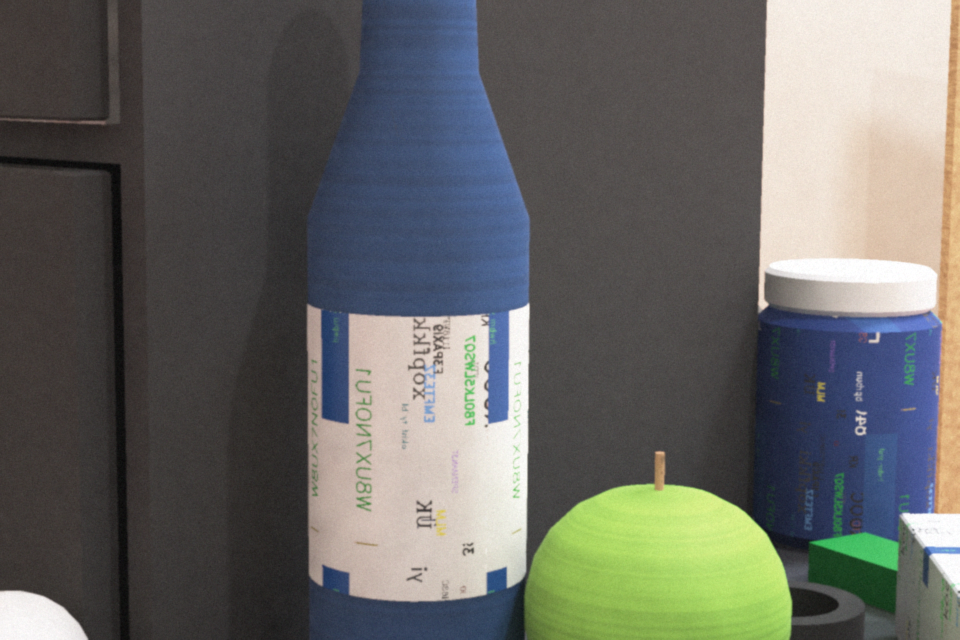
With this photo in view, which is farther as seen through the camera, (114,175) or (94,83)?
(114,175)

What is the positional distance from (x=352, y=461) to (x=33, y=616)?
90 millimetres

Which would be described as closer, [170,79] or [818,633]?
[170,79]

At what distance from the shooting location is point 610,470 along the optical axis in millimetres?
632

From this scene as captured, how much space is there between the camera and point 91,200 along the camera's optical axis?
1.580 ft

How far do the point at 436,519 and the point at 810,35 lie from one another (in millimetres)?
3174

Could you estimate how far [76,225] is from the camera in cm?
47.9

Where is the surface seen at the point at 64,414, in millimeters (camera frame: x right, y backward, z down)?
(-111, -490, 25)

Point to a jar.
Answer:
(845, 399)

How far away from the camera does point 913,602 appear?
55.2cm

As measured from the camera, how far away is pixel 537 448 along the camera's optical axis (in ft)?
1.976

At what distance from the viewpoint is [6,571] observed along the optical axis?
20.33 inches

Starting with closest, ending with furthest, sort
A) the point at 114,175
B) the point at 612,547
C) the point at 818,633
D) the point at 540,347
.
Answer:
the point at 612,547 → the point at 818,633 → the point at 540,347 → the point at 114,175

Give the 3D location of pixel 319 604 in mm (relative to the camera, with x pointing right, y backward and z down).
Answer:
(-43, -494, 77)

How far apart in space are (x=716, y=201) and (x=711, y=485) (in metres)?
0.106

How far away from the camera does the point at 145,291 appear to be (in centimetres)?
47.9

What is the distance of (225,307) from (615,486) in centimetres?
19.0

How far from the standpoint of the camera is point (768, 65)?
3.499 m
